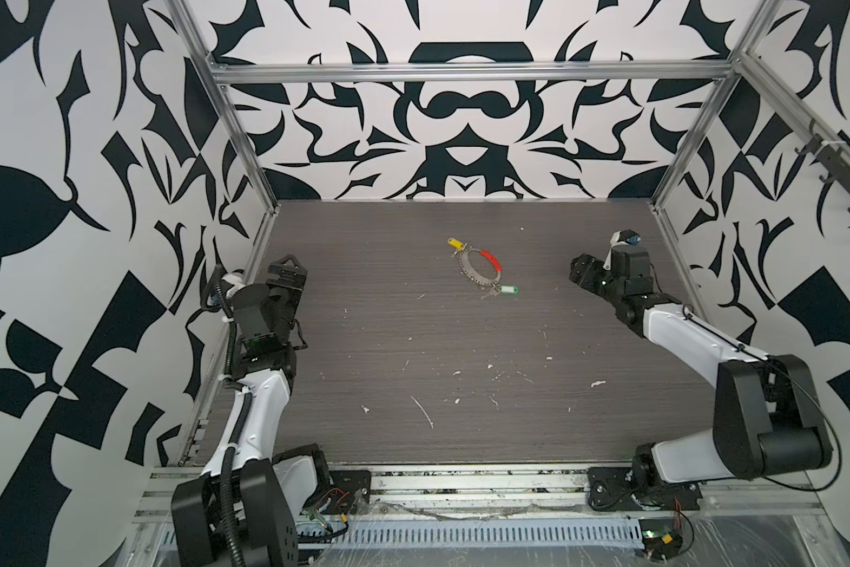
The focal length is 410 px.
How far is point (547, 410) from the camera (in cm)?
85.2
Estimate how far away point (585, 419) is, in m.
0.842
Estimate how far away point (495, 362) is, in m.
0.917
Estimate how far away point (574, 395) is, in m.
0.866
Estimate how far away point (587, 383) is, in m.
0.882
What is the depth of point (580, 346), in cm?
93.9
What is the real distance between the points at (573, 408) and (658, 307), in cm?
32.7
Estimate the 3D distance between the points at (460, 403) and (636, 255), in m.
0.460
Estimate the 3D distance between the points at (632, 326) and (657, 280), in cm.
17.4
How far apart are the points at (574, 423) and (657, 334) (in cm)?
32.1
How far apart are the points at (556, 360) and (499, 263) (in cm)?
28.8
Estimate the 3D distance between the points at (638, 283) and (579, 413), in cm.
31.6
